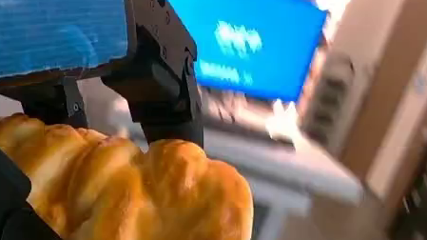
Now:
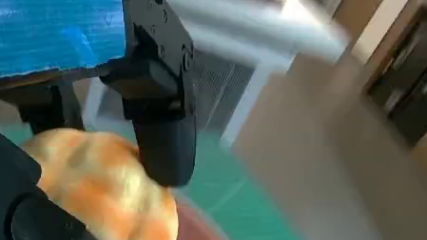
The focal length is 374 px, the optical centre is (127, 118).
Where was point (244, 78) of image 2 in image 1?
[261, 218]
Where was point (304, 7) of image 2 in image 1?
[312, 147]
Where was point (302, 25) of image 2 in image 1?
[313, 162]
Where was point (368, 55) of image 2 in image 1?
[382, 193]
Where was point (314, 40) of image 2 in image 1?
[327, 180]
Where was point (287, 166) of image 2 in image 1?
out of view
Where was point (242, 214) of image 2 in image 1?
out of view
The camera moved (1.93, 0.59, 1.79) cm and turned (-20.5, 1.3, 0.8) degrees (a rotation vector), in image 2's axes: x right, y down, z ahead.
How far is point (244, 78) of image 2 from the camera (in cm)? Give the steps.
Same point in image 1: (261, 218)
Lens distortion: small
Corrected for the turn = (261, 218) rotated by (20.5, -1.3, -0.8) degrees = (248, 80)
Disparity in x = 248 - 244 = 4 px, too small to triangulate
Depth by eye ≈ 120.1 cm
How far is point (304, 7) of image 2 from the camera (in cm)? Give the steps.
Same point in image 1: (312, 147)
Lens distortion: small
Corrected for the turn = (312, 147) rotated by (20.5, -1.3, -0.8) degrees = (308, 8)
Disparity in x = 308 - 304 = 4 px, too small to triangulate
Depth by eye ≈ 117.0 cm
